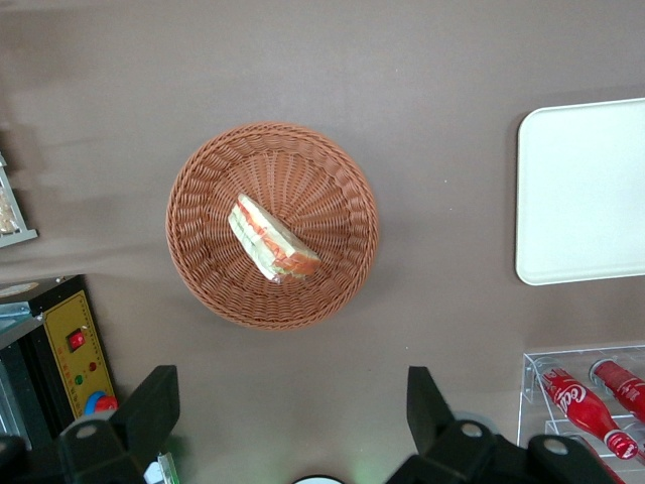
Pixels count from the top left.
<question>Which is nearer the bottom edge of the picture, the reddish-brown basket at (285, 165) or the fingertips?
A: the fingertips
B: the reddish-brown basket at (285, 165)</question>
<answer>A</answer>
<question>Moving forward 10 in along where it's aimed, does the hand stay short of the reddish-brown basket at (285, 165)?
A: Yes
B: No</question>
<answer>A</answer>
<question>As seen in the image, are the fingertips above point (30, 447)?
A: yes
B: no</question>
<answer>A</answer>
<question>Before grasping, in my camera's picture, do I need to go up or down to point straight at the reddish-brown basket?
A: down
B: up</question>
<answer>B</answer>
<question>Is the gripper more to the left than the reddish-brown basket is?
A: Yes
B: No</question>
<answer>B</answer>
